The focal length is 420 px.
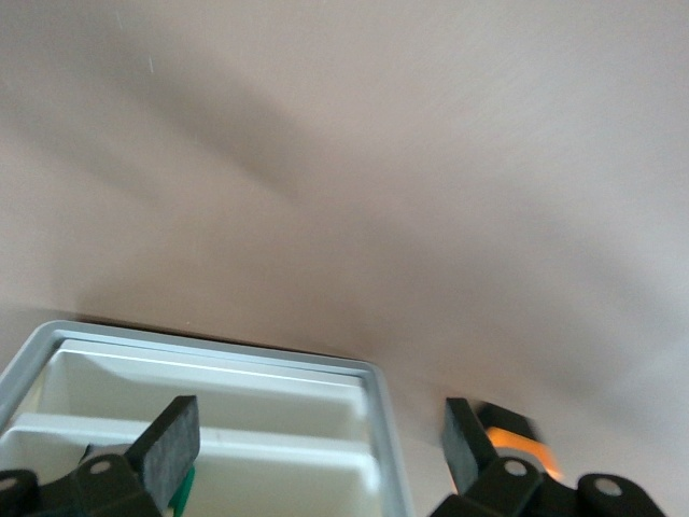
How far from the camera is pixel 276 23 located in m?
0.231

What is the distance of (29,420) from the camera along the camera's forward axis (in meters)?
0.265

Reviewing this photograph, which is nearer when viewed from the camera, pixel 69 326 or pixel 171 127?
pixel 171 127

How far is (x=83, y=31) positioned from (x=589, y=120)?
309 mm

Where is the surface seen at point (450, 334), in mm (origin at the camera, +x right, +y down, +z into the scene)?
(92, 64, 374)

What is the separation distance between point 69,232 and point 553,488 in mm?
325

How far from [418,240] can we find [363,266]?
1.84 inches

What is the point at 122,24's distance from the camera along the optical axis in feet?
0.744

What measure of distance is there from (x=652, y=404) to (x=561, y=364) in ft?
0.461

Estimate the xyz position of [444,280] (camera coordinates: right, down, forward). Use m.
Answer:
(0.078, 0.014, 0.339)

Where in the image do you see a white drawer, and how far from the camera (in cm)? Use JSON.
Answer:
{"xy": [377, 401], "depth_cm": 35.3}

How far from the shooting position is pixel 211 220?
0.297 meters

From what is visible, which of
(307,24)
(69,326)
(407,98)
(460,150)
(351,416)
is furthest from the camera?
(351,416)

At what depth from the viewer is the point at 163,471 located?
0.397ft

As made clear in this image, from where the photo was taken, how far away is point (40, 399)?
0.294 metres

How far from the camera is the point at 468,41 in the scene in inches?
9.51

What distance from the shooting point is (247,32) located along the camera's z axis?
0.763 feet

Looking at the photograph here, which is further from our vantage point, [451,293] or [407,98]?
[451,293]
